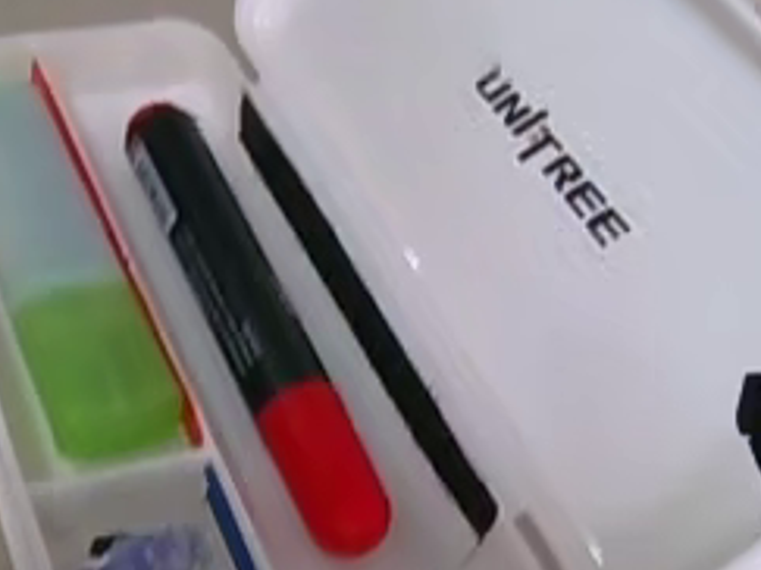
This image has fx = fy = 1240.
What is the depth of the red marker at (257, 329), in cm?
27.0
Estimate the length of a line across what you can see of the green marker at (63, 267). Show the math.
Real span ≈ 2.7 cm
Opposite edges: (5, 293), (111, 247)
Span in pixels = √((111 - 5)² + (293 - 247)²) = 116 px
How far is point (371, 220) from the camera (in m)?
0.29
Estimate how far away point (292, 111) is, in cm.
31.6
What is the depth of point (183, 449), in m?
0.25
